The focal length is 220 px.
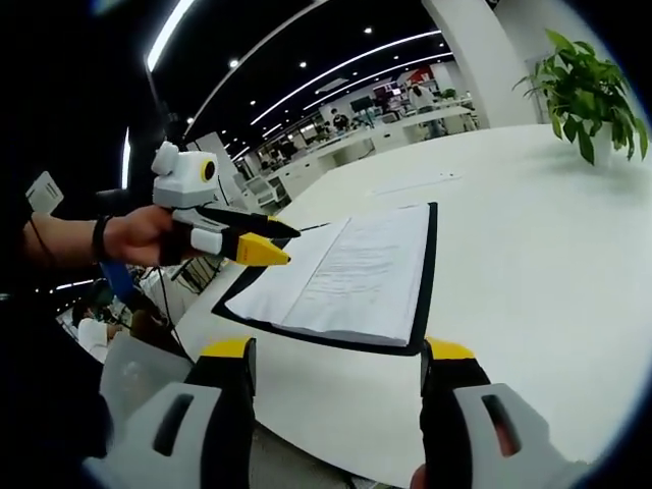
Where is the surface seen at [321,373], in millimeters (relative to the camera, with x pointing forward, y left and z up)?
(215, 14, -141)

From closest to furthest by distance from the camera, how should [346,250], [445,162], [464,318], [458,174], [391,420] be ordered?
[391,420]
[464,318]
[346,250]
[458,174]
[445,162]

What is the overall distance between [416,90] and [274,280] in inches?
186.85

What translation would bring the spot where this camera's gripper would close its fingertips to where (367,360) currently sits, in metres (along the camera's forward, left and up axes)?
(0.081, -0.031, -0.057)

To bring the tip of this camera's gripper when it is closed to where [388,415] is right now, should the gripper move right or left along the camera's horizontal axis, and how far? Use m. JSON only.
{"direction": "right", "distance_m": 0.045}

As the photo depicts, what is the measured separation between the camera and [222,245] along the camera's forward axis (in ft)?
0.59

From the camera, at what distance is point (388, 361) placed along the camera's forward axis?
7.65 inches

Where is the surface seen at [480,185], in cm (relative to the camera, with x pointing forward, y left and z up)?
(37.4, -31.6, 13.7)

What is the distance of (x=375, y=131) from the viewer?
2325 millimetres

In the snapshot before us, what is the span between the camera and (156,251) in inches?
7.54

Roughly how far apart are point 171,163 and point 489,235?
1.369 ft

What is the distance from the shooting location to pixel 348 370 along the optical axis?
0.21 m

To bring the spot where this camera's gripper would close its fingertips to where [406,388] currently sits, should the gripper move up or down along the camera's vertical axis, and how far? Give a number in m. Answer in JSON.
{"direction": "down", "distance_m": 0.067}

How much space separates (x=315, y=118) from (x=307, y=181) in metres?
3.80

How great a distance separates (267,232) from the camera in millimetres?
271

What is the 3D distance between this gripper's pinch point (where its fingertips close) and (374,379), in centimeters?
9.6

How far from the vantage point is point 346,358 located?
22.0 centimetres

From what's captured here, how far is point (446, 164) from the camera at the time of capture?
0.55 m

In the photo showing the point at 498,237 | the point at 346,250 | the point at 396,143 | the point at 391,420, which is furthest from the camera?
the point at 396,143

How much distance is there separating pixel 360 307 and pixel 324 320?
0.164 feet

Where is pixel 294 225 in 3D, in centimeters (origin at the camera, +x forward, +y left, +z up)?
(68.1, 12.5, 7.6)

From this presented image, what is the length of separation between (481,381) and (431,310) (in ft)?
0.60

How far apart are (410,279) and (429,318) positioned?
0.06 meters

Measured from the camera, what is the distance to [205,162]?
19.4cm

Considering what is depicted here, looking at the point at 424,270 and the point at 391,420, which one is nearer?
the point at 391,420

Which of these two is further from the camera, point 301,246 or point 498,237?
point 301,246
